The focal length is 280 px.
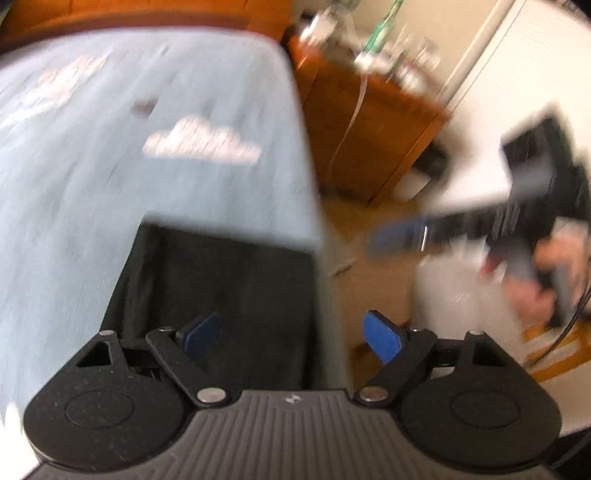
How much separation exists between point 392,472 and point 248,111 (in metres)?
0.39

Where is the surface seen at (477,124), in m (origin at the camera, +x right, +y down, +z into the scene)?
(0.730, -0.495, 0.841)

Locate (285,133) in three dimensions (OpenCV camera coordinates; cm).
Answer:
(-1.3, -15.2, 34.0)

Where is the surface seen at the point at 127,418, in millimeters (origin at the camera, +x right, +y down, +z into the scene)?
(-38, 38, 44)

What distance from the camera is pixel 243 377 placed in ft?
0.58

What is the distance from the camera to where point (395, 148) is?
0.75 metres

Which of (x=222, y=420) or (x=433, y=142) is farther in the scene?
(x=433, y=142)

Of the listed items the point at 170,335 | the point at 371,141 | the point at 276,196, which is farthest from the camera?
the point at 371,141

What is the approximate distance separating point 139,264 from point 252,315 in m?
0.10

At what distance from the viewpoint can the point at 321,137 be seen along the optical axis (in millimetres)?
700

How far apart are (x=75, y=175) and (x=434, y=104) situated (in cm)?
78.2

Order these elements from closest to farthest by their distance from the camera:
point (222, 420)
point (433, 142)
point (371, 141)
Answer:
point (222, 420) < point (371, 141) < point (433, 142)

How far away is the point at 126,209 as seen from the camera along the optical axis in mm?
212

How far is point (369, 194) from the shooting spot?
3.073 feet

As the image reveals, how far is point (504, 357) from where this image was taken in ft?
0.22

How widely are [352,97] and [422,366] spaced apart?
659 millimetres

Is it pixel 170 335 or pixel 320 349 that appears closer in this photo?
pixel 170 335

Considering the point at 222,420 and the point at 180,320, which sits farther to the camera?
the point at 180,320

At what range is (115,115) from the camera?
0.878ft

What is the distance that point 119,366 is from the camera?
0.209 ft

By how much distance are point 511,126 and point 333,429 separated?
113.7 centimetres

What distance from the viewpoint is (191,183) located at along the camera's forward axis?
24.9cm

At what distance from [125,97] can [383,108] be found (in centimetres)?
58.6
